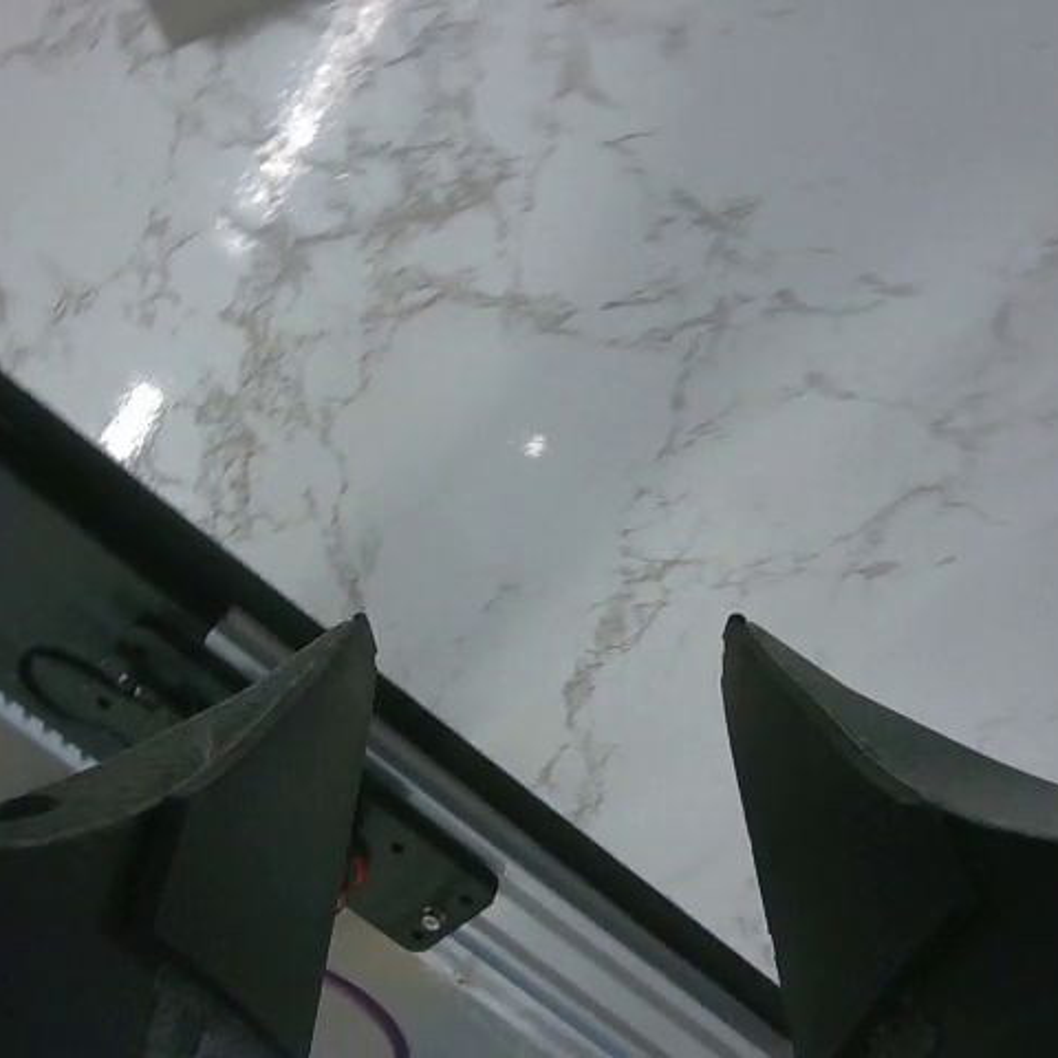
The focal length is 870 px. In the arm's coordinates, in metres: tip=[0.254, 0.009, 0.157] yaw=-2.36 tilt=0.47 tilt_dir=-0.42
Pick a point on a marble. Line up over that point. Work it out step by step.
Marble: pixel (563, 331)
Where the gripper would land: (631, 409)
Gap right in the image ≈ -0.023 m
Gap up in the image ≈ 0.024 m
Image right, in the arm's axes = (cos(yaw), sin(yaw)) = (cos(-2.36), sin(-2.36)) = (-0.710, -0.704)
Image up, in the arm's axes = (-sin(yaw), cos(yaw)) = (0.704, -0.710)
Move = gap right × image right + gap up × image up = -0.023 × (-0.710, -0.704) + 0.024 × (0.704, -0.710) = (0.033, -0.001) m
Target = tip + move = (0.254, 0.009) + (0.033, -0.001) = (0.287, 0.008) m
Distance to move = √(0.033² + (-0.001)²) = 0.033 m
Lined up already (within 0.02 m)? 0.033 ≥ 0.02, so no
